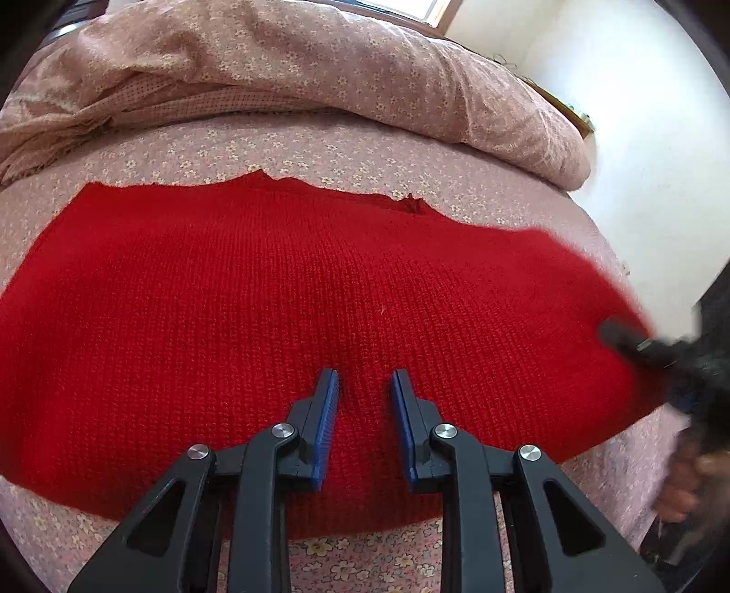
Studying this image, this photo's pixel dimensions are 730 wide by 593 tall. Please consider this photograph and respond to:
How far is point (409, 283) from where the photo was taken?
5.80 inches

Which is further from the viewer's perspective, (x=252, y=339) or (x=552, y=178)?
(x=552, y=178)

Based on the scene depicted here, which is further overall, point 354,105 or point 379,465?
point 354,105

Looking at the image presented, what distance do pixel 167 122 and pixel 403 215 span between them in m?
0.310

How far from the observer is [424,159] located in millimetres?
328

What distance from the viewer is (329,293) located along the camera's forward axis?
13.3cm

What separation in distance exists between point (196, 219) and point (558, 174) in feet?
2.280

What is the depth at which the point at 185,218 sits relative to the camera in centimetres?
14.5

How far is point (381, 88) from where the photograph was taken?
0.282m

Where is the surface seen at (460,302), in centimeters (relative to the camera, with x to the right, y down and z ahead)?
(5.1, -0.2, 14.6)

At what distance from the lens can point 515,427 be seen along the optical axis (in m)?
0.105

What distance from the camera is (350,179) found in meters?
0.256

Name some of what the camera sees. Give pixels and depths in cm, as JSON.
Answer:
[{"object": "floral bed sheet", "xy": [320, 151], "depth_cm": 26.8}]

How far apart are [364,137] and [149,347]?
33.5 cm

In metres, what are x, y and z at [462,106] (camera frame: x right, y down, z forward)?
(0.145, -0.299, 0.322)

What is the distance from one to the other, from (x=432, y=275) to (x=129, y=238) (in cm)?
18.3

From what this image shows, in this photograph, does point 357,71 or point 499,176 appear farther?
point 499,176

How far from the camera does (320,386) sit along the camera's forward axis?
10.1cm
